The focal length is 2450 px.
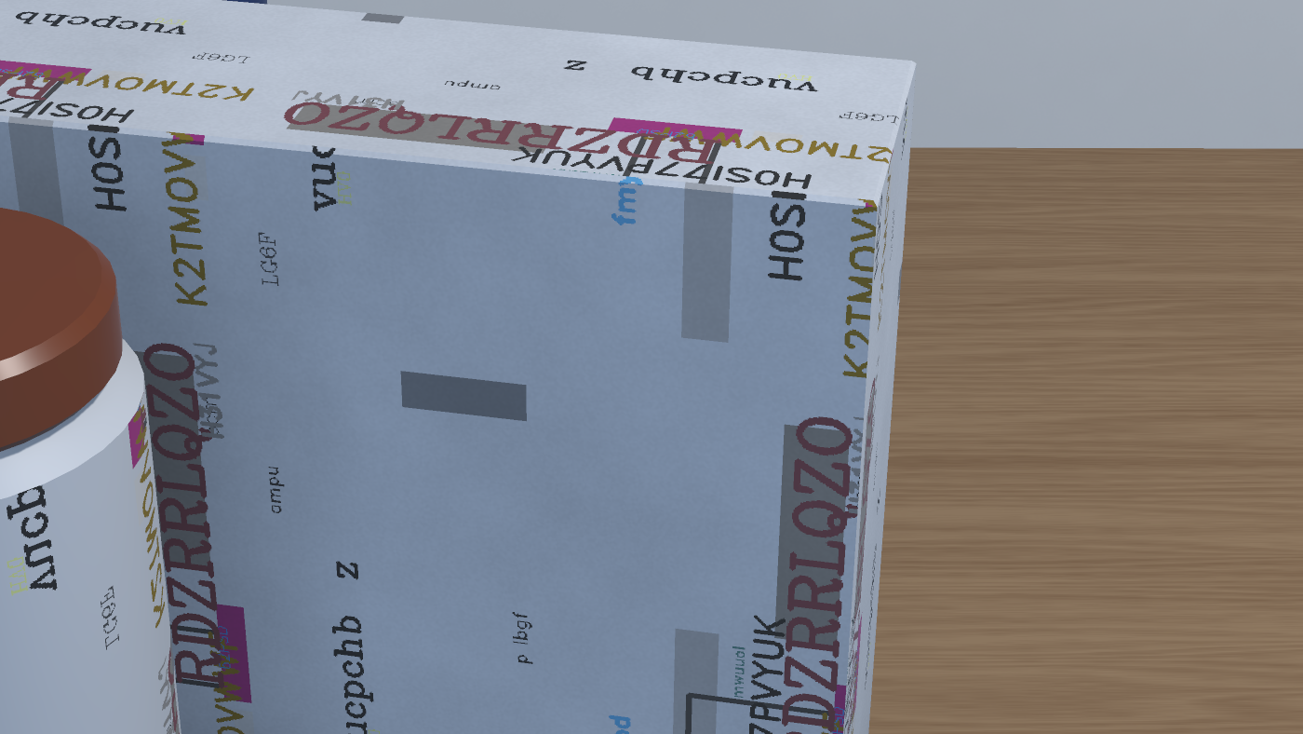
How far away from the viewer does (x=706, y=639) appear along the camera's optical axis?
44.4cm

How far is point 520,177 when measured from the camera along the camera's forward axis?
1.329 feet

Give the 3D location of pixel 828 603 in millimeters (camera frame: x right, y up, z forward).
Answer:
(31, -42, 435)

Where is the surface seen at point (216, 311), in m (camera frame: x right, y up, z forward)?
(-0.076, 0.010, 0.430)

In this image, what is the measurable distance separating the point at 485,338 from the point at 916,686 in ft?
0.540

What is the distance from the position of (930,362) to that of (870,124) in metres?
0.250

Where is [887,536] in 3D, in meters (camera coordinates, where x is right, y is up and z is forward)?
(0.057, -0.041, 0.591)

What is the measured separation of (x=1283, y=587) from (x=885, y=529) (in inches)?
3.71

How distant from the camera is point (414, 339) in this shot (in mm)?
425

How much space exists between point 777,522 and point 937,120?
526mm

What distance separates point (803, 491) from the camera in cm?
42.4

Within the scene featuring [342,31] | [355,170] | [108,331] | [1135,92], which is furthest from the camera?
[1135,92]

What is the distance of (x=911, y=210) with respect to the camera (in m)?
0.746

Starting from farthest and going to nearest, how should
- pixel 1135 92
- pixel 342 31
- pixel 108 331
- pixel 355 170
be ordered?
pixel 1135 92, pixel 342 31, pixel 355 170, pixel 108 331

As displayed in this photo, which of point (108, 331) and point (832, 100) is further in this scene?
point (832, 100)

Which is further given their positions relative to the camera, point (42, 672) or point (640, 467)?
point (640, 467)

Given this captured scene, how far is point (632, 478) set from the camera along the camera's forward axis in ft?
1.410

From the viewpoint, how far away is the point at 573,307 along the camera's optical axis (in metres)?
0.415

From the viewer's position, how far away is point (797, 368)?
41.2 cm

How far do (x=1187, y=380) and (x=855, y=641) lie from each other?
0.234 meters

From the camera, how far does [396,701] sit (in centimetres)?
46.5

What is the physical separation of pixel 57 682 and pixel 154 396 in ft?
0.230

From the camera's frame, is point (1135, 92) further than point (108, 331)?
Yes
